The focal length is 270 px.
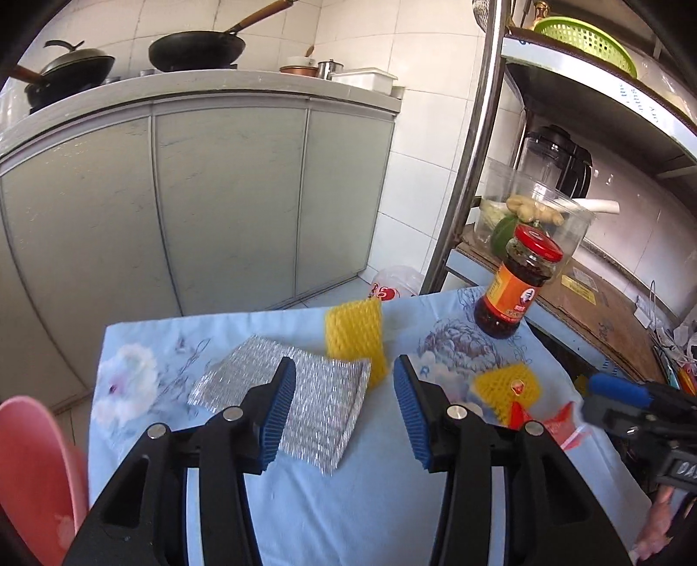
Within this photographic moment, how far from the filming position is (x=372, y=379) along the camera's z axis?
0.224m

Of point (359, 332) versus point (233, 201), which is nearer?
point (359, 332)

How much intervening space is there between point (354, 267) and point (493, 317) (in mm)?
849

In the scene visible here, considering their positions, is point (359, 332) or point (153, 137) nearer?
point (359, 332)

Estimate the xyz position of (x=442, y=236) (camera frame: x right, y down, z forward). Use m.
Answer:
(0.165, -0.102, 0.435)

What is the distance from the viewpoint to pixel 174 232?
516mm

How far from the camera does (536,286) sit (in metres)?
0.247

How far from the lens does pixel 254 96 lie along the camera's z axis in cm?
46.0

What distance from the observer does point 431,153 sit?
0.767 metres

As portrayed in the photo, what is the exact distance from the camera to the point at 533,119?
0.467 m

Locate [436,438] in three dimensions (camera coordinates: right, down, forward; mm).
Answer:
(27, 42, 69)

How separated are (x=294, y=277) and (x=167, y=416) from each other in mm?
753

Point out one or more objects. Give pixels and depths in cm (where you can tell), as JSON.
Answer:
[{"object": "silver foil pouch", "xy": [301, 400], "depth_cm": 18.6}, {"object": "yellow foam net", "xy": [355, 337]}, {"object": "tabletop", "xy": [331, 514], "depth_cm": 13.6}]

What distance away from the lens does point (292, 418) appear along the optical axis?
7.03 inches

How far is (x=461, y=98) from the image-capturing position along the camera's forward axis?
0.606m

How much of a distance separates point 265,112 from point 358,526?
0.723 metres

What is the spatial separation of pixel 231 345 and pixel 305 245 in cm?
65.8

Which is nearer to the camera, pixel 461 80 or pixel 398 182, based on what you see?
pixel 461 80
